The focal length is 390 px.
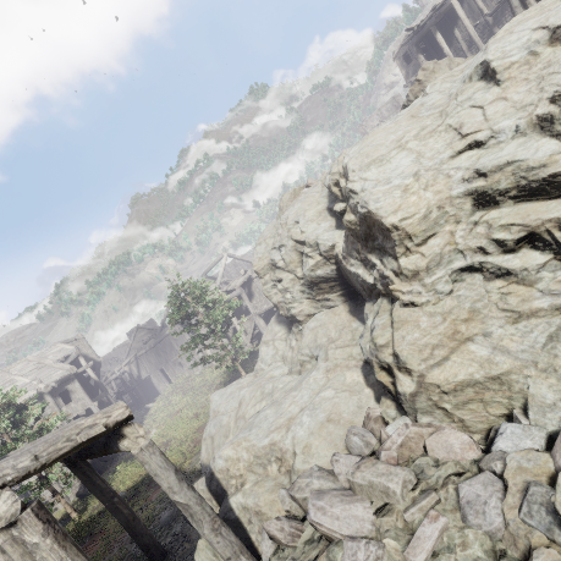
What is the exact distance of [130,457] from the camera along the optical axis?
25862 mm

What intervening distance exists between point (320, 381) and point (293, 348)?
4156 millimetres

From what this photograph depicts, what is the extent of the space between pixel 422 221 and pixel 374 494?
460 centimetres

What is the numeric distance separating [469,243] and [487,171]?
1.21 metres

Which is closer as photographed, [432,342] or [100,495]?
[432,342]

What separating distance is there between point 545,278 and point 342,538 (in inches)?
201

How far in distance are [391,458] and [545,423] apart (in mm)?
2366

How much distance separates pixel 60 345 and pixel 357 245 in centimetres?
3266

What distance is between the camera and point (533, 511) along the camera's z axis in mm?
4477

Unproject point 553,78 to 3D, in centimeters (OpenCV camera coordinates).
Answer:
(418, -309, 607)

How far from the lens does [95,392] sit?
34396 millimetres

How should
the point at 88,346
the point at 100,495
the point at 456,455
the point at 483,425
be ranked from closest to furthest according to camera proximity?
the point at 456,455 < the point at 483,425 < the point at 100,495 < the point at 88,346

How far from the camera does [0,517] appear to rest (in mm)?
5676

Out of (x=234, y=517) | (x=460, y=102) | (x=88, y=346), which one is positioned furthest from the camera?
(x=88, y=346)

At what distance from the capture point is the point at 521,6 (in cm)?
1215

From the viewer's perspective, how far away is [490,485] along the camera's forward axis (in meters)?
5.04

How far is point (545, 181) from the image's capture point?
19.6ft

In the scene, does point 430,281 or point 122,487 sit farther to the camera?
point 122,487

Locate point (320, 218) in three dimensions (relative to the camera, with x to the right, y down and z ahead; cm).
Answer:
(124, -190, 1211)

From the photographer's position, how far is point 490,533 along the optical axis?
4729 millimetres

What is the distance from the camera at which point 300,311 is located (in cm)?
1369

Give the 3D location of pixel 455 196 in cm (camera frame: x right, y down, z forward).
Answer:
(310, -149, 696)

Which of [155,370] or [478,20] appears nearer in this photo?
[478,20]
